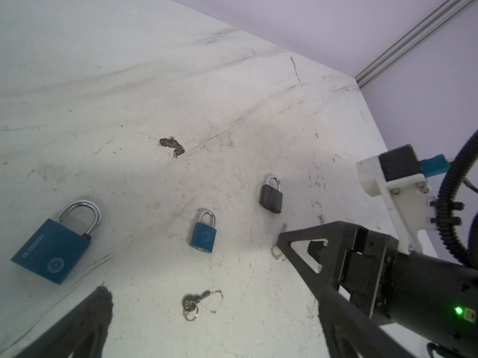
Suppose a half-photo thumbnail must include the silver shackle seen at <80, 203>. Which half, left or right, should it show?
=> left
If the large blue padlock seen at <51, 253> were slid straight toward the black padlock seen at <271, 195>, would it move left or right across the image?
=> right
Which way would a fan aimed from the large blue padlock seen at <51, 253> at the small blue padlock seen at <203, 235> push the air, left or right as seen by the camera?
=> right
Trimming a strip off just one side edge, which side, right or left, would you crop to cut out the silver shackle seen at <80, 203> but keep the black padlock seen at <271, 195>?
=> left
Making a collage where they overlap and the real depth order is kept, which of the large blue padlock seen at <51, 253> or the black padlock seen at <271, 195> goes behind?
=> the black padlock
